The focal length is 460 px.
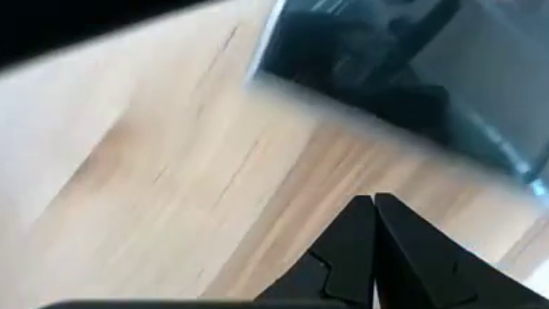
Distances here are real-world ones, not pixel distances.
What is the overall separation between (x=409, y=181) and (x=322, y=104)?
0.135ft

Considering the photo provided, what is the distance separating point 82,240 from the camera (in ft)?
0.52

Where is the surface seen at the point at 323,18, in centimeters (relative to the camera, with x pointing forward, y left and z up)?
(14.3, -1.6, 4.3)

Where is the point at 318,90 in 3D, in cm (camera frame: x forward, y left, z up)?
(14.8, -1.5, 2.1)

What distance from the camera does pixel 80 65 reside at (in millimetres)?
147

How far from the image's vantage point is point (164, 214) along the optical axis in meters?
0.16

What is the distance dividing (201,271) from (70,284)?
0.04 m

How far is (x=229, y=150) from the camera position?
0.15 metres

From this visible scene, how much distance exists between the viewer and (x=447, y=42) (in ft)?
0.47

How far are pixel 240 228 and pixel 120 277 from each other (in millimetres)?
44

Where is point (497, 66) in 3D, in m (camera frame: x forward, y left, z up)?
(0.146, -0.076, 0.030)

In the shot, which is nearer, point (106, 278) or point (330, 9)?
point (330, 9)

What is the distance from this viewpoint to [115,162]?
0.15m

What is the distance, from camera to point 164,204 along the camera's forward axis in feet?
0.51

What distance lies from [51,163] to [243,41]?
0.237 feet

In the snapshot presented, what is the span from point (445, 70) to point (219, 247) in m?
0.10

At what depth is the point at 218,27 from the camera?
14.5cm

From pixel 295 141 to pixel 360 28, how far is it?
0.04 meters

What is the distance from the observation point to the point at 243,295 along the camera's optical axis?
164mm
